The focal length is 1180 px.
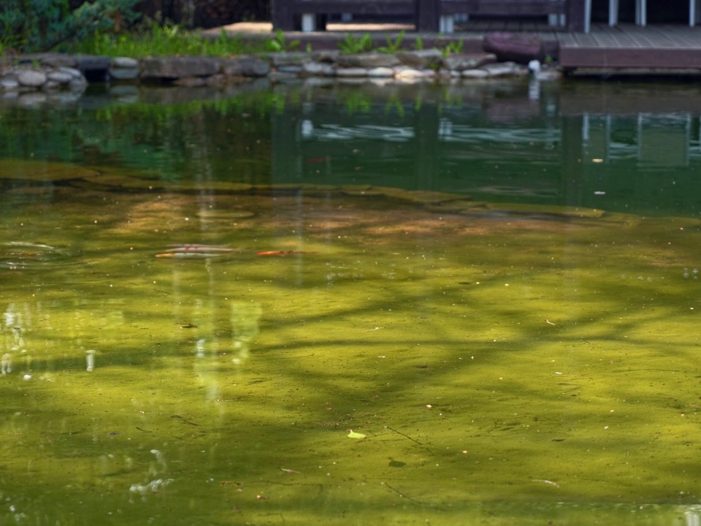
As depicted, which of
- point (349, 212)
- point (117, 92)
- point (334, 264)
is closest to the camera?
point (334, 264)

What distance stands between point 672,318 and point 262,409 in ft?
6.04

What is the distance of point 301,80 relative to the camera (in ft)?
49.4

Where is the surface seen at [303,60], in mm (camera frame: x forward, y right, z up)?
(15529, -619, 2663)

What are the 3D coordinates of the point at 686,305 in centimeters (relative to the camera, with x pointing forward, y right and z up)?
(484, 137, -17)

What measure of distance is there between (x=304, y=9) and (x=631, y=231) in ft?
35.2

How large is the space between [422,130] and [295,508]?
759cm

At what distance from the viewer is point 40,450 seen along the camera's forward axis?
3278 millimetres

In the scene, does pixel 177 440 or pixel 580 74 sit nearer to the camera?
pixel 177 440

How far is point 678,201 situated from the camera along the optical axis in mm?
7151

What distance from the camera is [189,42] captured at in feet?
50.8

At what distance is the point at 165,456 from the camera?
325 centimetres

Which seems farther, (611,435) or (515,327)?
(515,327)

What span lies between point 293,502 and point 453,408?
32.7 inches

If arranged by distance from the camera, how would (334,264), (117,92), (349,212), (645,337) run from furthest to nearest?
(117,92) > (349,212) > (334,264) > (645,337)

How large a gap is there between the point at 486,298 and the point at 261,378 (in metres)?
1.37

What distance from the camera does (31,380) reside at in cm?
387

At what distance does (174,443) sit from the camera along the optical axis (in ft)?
11.0

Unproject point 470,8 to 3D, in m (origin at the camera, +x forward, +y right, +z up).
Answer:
(16.15, 1.64, 3.47)

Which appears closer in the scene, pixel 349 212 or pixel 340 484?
pixel 340 484

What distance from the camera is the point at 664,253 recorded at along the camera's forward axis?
5774mm

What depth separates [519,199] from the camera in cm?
725

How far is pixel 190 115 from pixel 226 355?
25.3 feet
